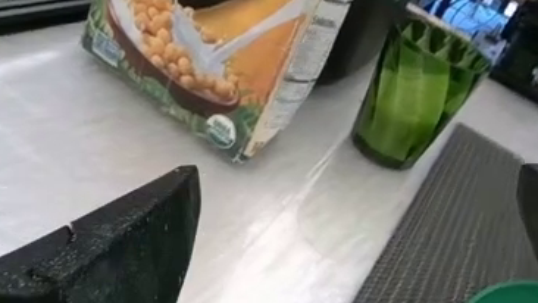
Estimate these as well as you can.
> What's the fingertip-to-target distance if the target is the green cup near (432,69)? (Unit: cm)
27.6 cm.
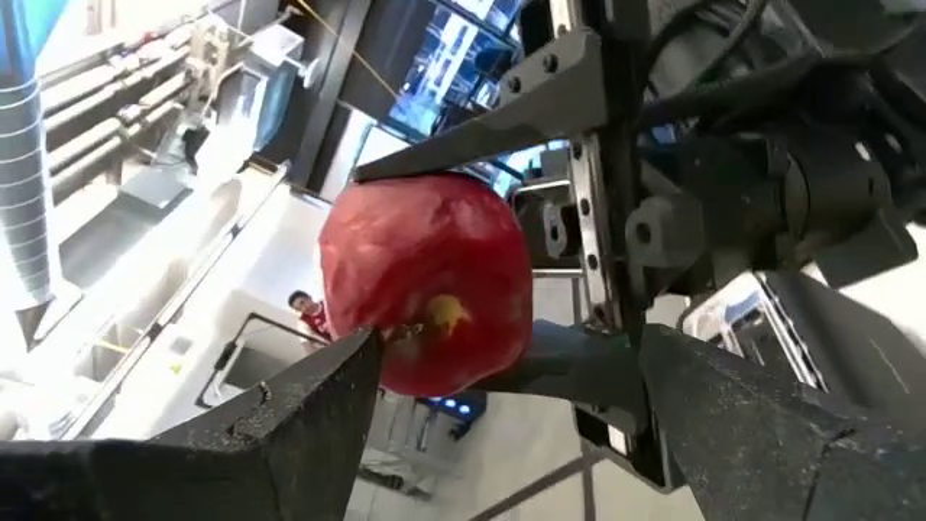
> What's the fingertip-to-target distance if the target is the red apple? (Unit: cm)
2.9 cm.
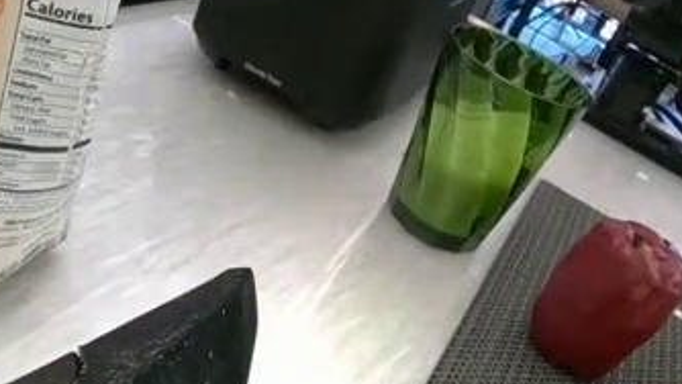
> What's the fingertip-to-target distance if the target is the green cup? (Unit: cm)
25.1 cm.
